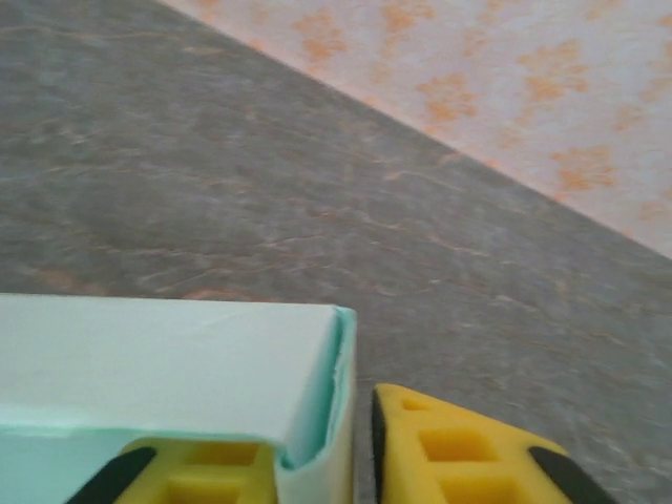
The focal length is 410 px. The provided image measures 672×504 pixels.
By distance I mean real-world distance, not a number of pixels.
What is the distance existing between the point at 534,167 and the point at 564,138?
38mm

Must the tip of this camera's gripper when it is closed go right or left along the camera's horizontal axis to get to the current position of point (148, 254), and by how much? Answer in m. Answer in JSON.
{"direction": "left", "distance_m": 0.123}

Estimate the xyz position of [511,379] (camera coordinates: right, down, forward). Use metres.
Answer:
(0.113, 0.086, 0.268)

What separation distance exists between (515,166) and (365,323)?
24.5cm

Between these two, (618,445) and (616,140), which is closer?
(618,445)

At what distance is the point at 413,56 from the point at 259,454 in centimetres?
39.3

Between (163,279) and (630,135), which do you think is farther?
(630,135)

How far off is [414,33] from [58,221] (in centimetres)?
32.4

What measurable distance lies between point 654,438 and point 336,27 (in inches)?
16.55

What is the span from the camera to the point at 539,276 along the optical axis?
0.33 m

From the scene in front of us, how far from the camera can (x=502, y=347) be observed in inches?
11.09

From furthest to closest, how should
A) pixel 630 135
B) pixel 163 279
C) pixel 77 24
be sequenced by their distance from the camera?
pixel 77 24 → pixel 630 135 → pixel 163 279

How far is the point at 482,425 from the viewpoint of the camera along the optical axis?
7.0 cm

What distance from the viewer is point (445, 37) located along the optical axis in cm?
36.0

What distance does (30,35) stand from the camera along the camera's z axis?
0.37 m

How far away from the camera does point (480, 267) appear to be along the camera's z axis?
1.057 feet

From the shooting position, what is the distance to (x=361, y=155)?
1.219 ft

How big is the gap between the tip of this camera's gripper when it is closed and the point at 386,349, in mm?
172

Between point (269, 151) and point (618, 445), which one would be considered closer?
point (618, 445)

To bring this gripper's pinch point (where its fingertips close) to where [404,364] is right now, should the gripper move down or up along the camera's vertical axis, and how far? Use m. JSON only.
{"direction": "down", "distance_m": 0.038}

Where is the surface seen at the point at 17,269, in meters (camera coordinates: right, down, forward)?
(-0.187, 0.012, 0.236)

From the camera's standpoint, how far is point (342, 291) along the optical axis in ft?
0.92

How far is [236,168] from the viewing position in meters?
0.33

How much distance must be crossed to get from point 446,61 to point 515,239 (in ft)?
0.57

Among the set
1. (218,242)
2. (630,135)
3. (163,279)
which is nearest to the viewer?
(163,279)

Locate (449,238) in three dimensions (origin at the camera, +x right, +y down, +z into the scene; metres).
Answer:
(0.089, -0.008, 0.333)

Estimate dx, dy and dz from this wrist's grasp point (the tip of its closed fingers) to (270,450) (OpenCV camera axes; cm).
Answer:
(-1.1, -0.4, -3.1)
